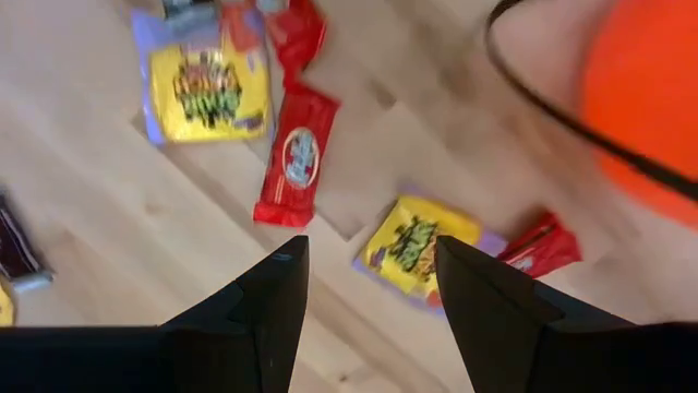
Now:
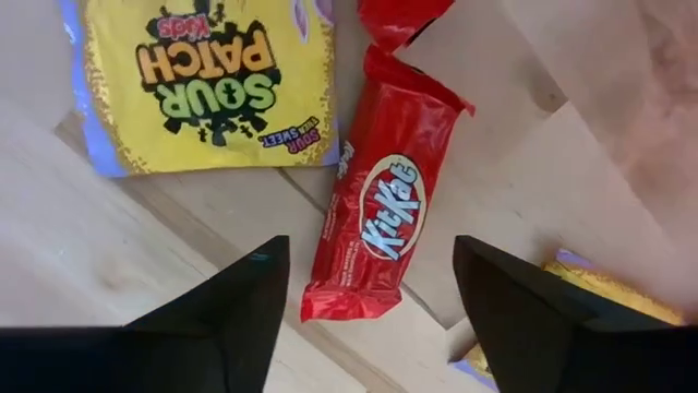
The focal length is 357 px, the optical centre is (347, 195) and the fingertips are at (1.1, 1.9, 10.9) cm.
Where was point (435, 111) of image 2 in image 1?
[320, 106]
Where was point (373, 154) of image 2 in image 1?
[288, 127]
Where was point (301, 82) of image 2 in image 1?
[252, 94]
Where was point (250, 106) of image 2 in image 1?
[227, 107]
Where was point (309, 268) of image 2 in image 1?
[259, 194]
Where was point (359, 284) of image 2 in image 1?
[285, 203]
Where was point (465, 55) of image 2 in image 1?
[337, 78]
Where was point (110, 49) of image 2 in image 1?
[161, 79]
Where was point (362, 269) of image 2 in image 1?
[286, 194]
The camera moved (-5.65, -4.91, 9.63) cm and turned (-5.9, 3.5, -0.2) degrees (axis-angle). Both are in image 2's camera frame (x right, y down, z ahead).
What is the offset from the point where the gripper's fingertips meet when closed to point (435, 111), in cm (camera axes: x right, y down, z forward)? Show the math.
Same point in image 1: (320, 106)
Lens distortion: small
Corrected for the turn = (320, 106) rotated by (5.9, -3.5, 0.2) degrees = (297, 65)
Disparity in x = 297 - 435 = -138 px
Pixels from centre = 297 - 347 = -50 px
Depth = (focal length × move right - pixels from centre × move ahead) / disparity = (357 × (-5.65) - (-50) × 9.63) / (-138) = (-2017.05 - (-481.5)) / (-138) = -1535.55 / (-138) = 11.1 cm
Right of the camera = (x - centre x) × depth / focal length = (435 - 347) × 11.1 / 357 = 2.7 cm
Down from the camera = (y - centre y) × depth / focal length = (111 - 195) × 11.1 / 357 = -2.6 cm
From the fingertips = (right, down, depth) - fingertips = (2.7, -2.6, 11.1) - (1.1, 1.9, 10.9) = (1.6, -4.5, 0.2) cm
Between the fingers? no
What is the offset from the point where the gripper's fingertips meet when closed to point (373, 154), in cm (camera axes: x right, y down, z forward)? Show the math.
Same point in image 1: (288, 127)
Lens distortion: small
Corrected for the turn = (288, 127) rotated by (5.9, -3.5, 0.2) degrees = (264, 87)
Disparity in x = 264 - 373 = -109 px
Pixels from centre = 264 - 347 = -83 px
Depth = (focal length × move right - pixels from centre × move ahead) / disparity = (357 × (-5.65) - (-83) × 9.63) / (-109) = (-2017.05 - (-799.29)) / (-109) = -1217.76 / (-109) = 11.2 cm
Right of the camera = (x - centre x) × depth / focal length = (373 - 347) × 11.2 / 357 = 0.8 cm
Down from the camera = (y - centre y) × depth / focal length = (154 - 195) × 11.2 / 357 = -1.3 cm
From the fingertips = (right, down, depth) - fingertips = (0.8, -1.3, 11.2) - (1.1, 1.9, 10.9) = (-0.3, -3.2, 0.3) cm
Between the fingers? no
